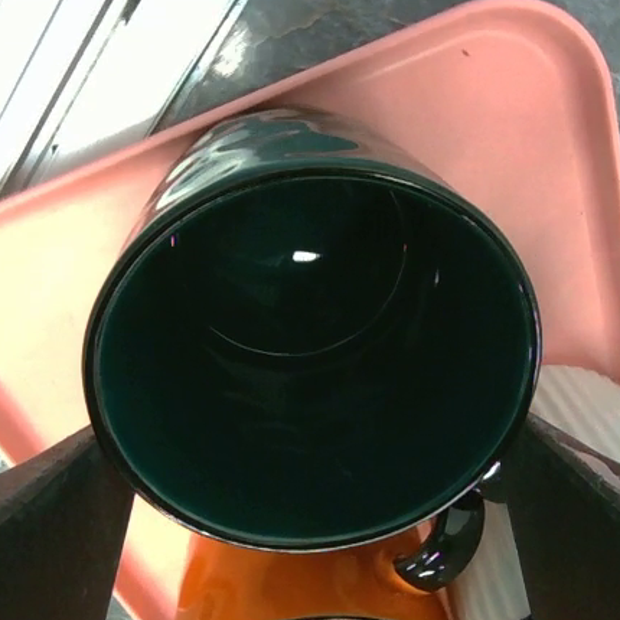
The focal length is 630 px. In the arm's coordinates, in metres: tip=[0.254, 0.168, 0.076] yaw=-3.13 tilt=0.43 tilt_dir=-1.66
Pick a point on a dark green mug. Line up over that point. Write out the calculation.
Dark green mug: pixel (313, 349)
Going straight down, the gripper lands at: (312, 343)
Gap right in the picture ≈ 0.001 m
Gap up in the picture ≈ -0.003 m
Picture right, in the arm's axes = (cos(yaw), sin(yaw)) = (cos(-3.13), sin(-3.13)) = (-1.000, -0.012)
Picture up, in the arm's axes = (-sin(yaw), cos(yaw)) = (0.012, -1.000)
Move = gap right × picture right + gap up × picture up = 0.001 × (-1.000, -0.012) + (-0.003) × (0.012, -1.000) = (-0.001, 0.003) m
Goal = tip + move = (0.254, 0.168) + (-0.001, 0.003) = (0.253, 0.171) m
Distance to move = √((-0.001)² + 0.003²) = 0.003 m
Lined up to begin with (within 0.02 m)? 0.003 < 0.02, so yes
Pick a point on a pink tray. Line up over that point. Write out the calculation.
Pink tray: pixel (479, 88)
Going straight down, the gripper lands at: (312, 343)
Gap right in the picture ≈ 0.050 m
Gap up in the picture ≈ 0.068 m
Picture right, in the arm's axes = (cos(yaw), sin(yaw)) = (cos(-3.13), sin(-3.13)) = (-1.000, -0.012)
Picture up, in the arm's axes = (-sin(yaw), cos(yaw)) = (0.012, -1.000)
Move = gap right × picture right + gap up × picture up = 0.050 × (-1.000, -0.012) + 0.068 × (0.012, -1.000) = (-0.049, -0.069) m
Goal = tip + move = (0.254, 0.168) + (-0.049, -0.069) = (0.205, 0.099) m
Distance to move = √((-0.049)² + (-0.069)²) = 0.085 m
Lined up to begin with (within 0.02 m)? 0.085 ≥ 0.02, so no
